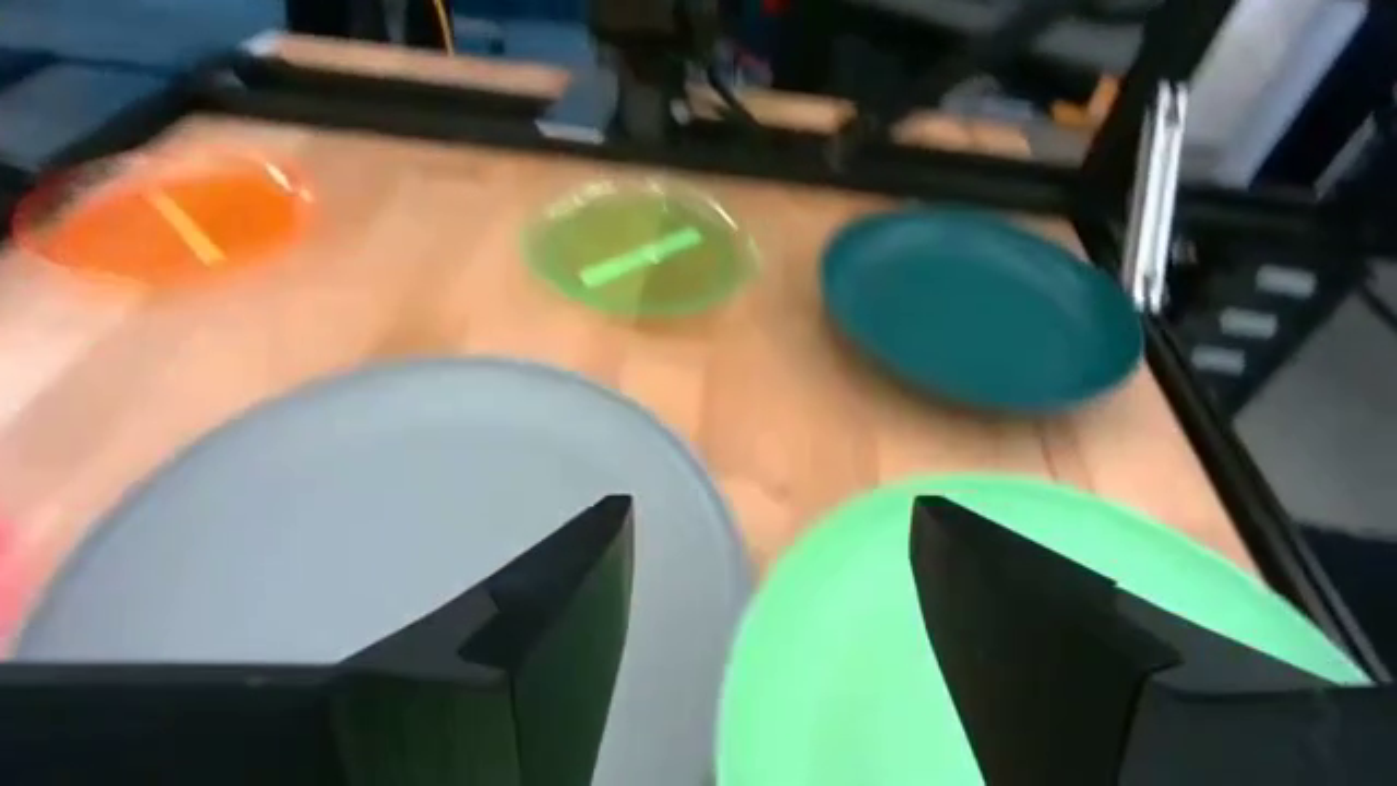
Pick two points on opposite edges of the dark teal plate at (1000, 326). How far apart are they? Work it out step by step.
True span ≈ 19.0 cm
Opposite edges: (829, 242), (1120, 379)
Apparent span = √((1120 − 829)² + (379 − 242)²) = 322 px
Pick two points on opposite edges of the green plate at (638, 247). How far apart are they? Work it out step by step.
True span ≈ 15.3 cm
Opposite edges: (527, 248), (754, 248)
Apparent span = 754 − 527 = 227 px
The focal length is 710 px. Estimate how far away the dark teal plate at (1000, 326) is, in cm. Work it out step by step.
Distance = focal length × true span ÷ apparent span = 710 × 19.0 ÷ 322 = 41.9 cm
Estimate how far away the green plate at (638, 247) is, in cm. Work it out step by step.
Distance = focal length × true span ÷ apparent span = 710 × 15.3 ÷ 227 = 47.9 cm
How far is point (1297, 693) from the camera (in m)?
0.045
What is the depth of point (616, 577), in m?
0.090
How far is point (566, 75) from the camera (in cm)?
62.8
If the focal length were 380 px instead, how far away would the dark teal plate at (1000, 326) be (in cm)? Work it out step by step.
Distance = focal length × true span ÷ apparent span = 380 × 19.0 ÷ 322 = 22.4 cm
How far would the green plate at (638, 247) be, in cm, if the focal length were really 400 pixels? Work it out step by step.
Distance = focal length × true span ÷ apparent span = 400 × 15.3 ÷ 227 = 27.0 cm
